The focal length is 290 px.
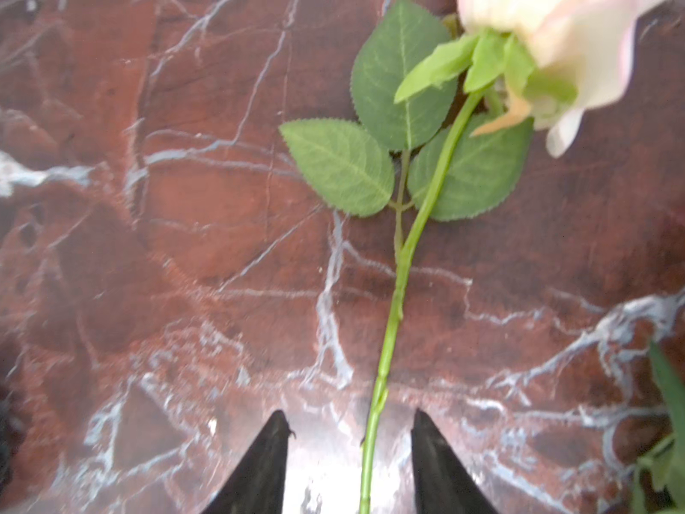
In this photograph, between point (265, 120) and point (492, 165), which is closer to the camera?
point (492, 165)

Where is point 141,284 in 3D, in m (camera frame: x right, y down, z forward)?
(-0.102, 0.013, 0.147)

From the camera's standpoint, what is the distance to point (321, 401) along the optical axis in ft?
0.451

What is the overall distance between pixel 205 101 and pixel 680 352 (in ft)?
0.760

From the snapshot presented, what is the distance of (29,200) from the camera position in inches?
6.03

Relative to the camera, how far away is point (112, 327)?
15.0cm

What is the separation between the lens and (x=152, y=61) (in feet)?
0.462

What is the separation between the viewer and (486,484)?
12.9cm

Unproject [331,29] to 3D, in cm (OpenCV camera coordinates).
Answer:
(-0.5, -9.5, 13.0)

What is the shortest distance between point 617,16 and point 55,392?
0.279 m

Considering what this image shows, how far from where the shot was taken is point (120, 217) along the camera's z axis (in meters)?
0.147

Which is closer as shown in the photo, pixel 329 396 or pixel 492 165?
pixel 492 165

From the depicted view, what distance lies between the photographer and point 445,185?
0.114 m

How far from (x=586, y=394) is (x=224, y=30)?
0.222 metres

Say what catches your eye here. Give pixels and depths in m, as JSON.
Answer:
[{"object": "cream rose", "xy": [567, 53], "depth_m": 0.089}]

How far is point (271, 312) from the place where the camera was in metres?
0.139

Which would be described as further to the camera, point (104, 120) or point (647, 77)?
point (104, 120)

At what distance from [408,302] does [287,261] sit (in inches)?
2.32
